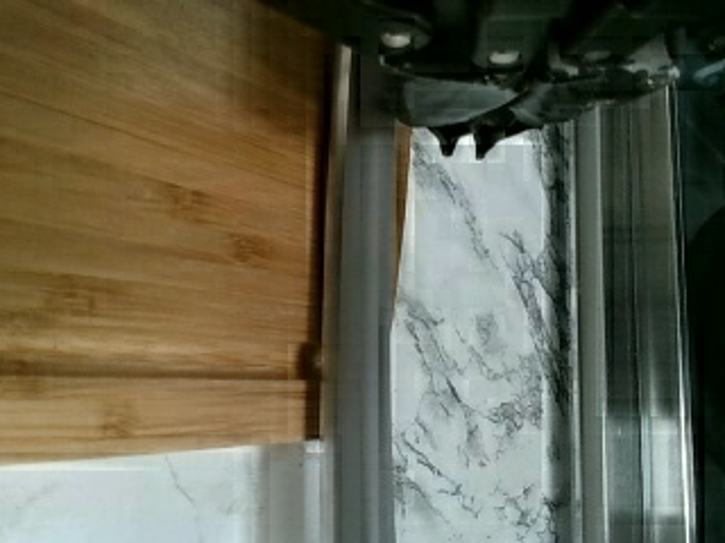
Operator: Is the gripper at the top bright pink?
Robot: No, the gripper at the top is black.
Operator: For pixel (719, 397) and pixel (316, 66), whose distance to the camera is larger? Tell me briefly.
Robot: Probably pixel (719, 397).
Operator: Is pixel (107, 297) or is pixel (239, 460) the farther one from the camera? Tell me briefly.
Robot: Pixel (239, 460) is farther.
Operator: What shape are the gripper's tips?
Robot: They are small and pointed, like teeth.
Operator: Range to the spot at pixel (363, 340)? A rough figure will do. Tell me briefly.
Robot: About 17 centimeters.
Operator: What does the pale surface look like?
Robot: It is a white, marble-patterned surface with dark grey veins.
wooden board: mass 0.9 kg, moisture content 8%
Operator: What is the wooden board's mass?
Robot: The wooden board's mass is 0.9 kg.
